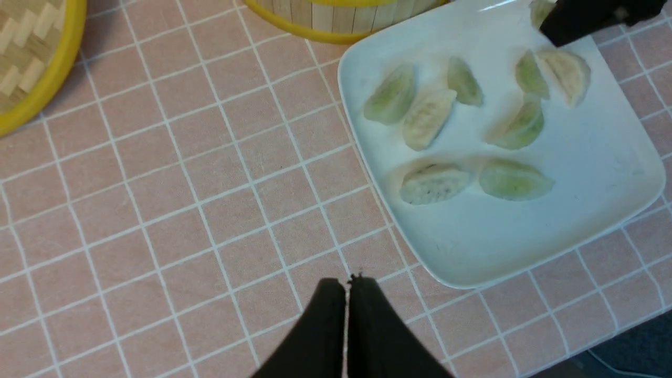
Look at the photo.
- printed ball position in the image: no printed ball in view
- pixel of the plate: [525, 237]
